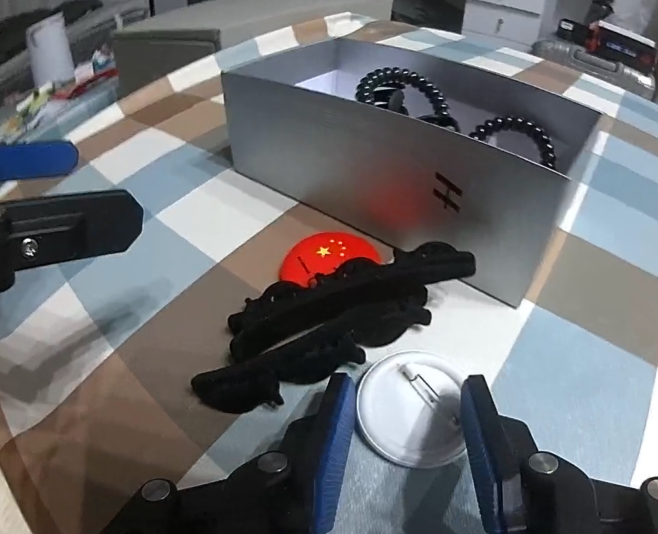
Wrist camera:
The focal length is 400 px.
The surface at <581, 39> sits 107.4 cm from the camera.
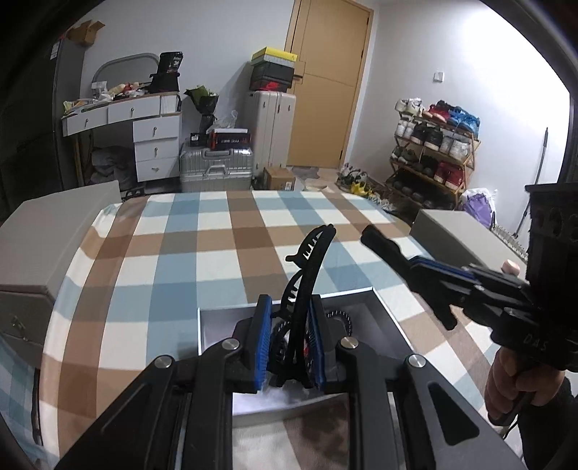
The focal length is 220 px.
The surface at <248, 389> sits 6.6 cm from the camera.
